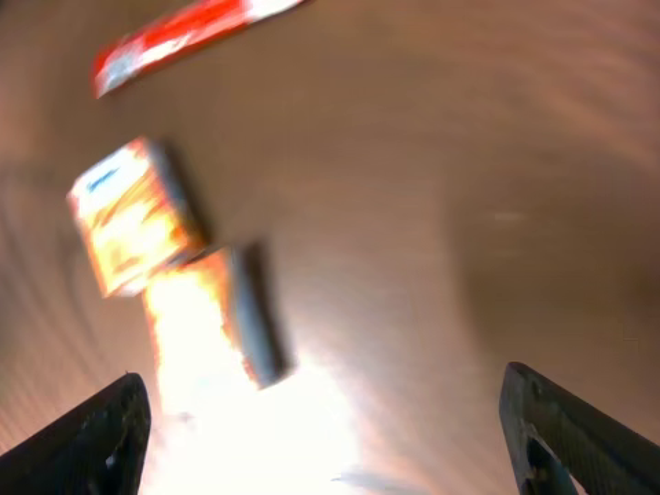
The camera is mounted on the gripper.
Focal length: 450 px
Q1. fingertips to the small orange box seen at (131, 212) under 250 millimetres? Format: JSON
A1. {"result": true}

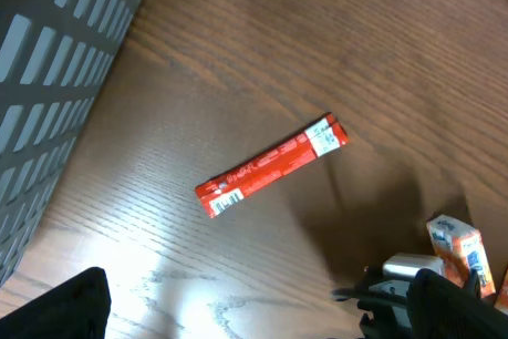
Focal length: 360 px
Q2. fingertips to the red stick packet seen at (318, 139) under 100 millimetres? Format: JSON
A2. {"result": false}

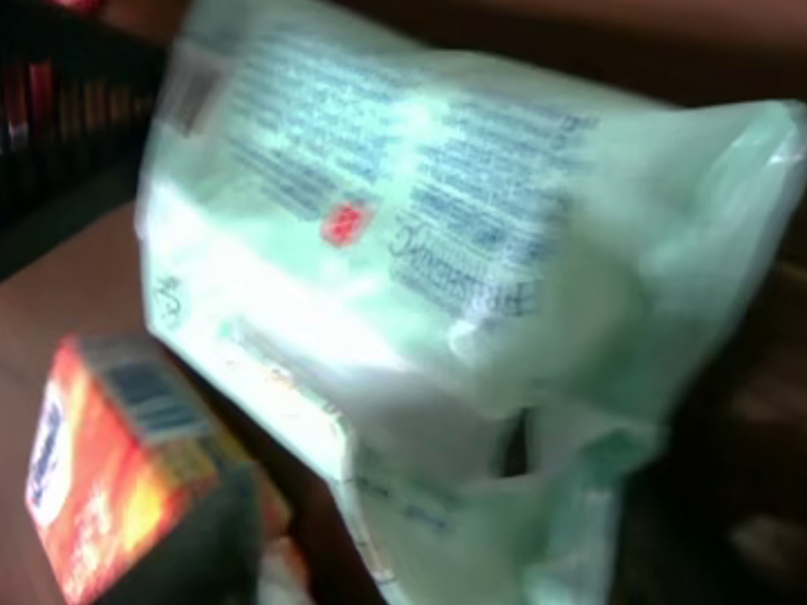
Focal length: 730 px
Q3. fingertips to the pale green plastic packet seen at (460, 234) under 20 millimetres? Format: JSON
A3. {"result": false}

